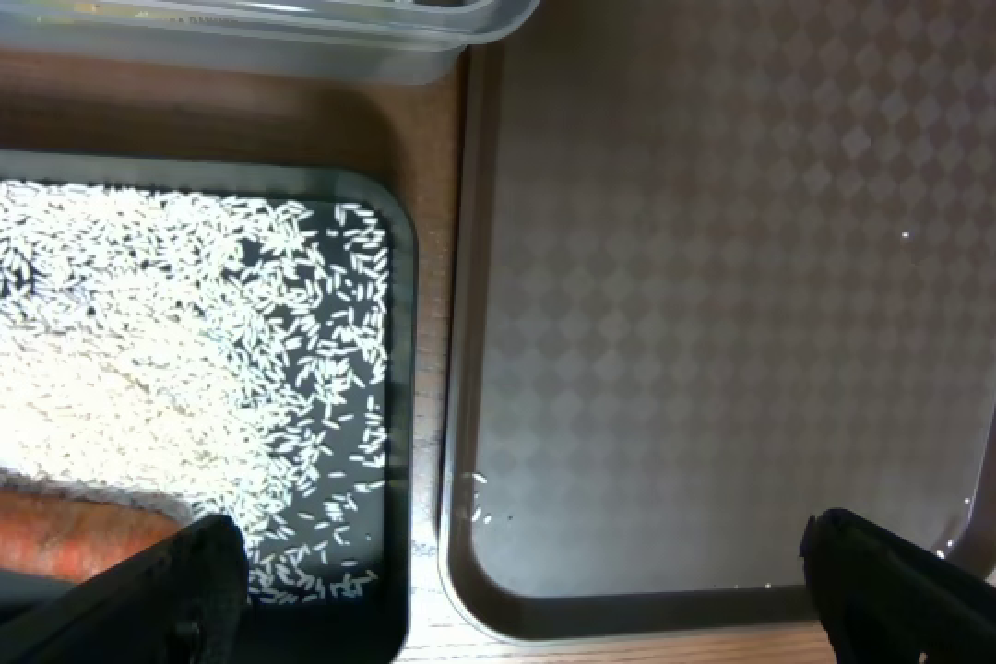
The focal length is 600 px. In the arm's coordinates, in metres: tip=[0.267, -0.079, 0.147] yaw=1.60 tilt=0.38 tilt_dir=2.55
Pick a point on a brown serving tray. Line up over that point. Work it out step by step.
Brown serving tray: at (736, 277)
Where the gripper would land: (432, 358)
Offset right in the picture ≈ 0.135 m
Offset up in the picture ≈ 0.033 m
Picture right, in the arm's axes = (cos(yaw), sin(yaw)) = (cos(1.60), sin(1.60)) = (-0.029, 1.000)
Picture up, in the arm's axes = (-sin(yaw), cos(yaw)) = (-1.000, -0.029)
Move = offset right × picture right + offset up × picture up = 0.135 × (-0.029, 1.000) + 0.033 × (-1.000, -0.029) = (-0.037, 0.134) m
Goal = tip + move = (0.267, -0.079) + (-0.037, 0.134) = (0.230, 0.055) m
Distance to move = √((-0.037)² + 0.134²) = 0.139 m
Already lined up (within 0.02 m)? 0.139 ≥ 0.02, so no
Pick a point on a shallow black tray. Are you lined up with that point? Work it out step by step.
Shallow black tray: at (395, 369)
Where the gripper would land: (432, 358)
Offset right in the picture ≈ -0.015 m
Offset up in the picture ≈ -0.004 m
Picture right, in the arm's axes = (cos(yaw), sin(yaw)) = (cos(1.60), sin(1.60)) = (-0.029, 1.000)
Picture up, in the arm's axes = (-sin(yaw), cos(yaw)) = (-1.000, -0.029)
Move = offset right × picture right + offset up × picture up = -0.015 × (-0.029, 1.000) + (-0.004) × (-1.000, -0.029) = (0.004, -0.015) m
Goal = tip + move = (0.267, -0.079) + (0.004, -0.015) = (0.271, -0.094) m
Distance to move = √(0.004² + (-0.015)²) = 0.016 m
Lined up (within 0.02 m)? 0.016 < 0.02, so yes
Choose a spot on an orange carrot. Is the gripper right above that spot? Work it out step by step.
Orange carrot: at (37, 526)
Where the gripper would land: (432, 358)
Offset right in the picture ≈ -0.140 m
Offset up in the picture ≈ -0.053 m
Picture right, in the arm's axes = (cos(yaw), sin(yaw)) = (cos(1.60), sin(1.60)) = (-0.029, 1.000)
Picture up, in the arm's axes = (-sin(yaw), cos(yaw)) = (-1.000, -0.029)
Move = offset right × picture right + offset up × picture up = -0.140 × (-0.029, 1.000) + (-0.053) × (-1.000, -0.029) = (0.057, -0.138) m
Goal = tip + move = (0.267, -0.079) + (0.057, -0.138) = (0.324, -0.217) m
Distance to move = √(0.057² + (-0.138)²) = 0.149 m
Lined up (within 0.02 m)? 0.149 ≥ 0.02, so no
